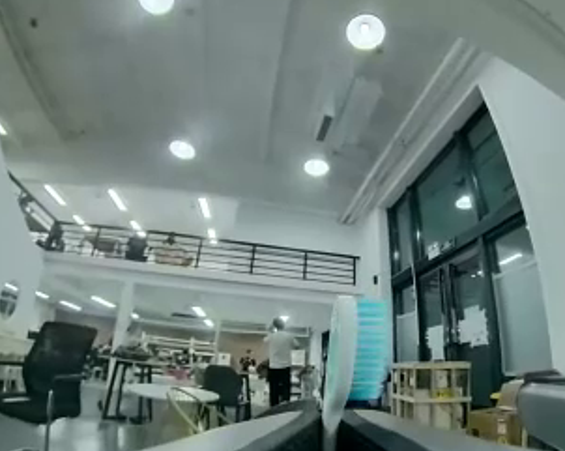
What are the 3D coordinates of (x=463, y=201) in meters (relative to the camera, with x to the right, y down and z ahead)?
(2.638, -0.435, 3.682)

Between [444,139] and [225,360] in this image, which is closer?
[444,139]

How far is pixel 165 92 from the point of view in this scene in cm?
509.0

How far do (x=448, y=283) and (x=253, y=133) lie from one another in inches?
182.41

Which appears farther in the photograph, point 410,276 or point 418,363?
point 410,276

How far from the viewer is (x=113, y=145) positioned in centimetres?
632.2

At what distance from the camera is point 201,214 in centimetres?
719.6

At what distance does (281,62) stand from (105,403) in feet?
17.325

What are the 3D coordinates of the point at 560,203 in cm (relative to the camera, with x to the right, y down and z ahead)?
(239.6, -29.8, 179.5)

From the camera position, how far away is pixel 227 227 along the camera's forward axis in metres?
6.977

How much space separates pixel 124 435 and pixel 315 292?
4.386 metres

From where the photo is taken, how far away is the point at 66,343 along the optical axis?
1.543m

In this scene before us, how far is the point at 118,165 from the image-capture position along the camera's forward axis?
6465 mm

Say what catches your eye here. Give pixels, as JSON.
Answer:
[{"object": "toothbrush", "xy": [362, 347]}]

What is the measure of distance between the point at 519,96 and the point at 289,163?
186.56 inches

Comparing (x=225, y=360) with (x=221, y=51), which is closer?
(x=221, y=51)

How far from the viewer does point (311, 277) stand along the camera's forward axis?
20.193 ft

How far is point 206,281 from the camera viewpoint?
218.67 inches
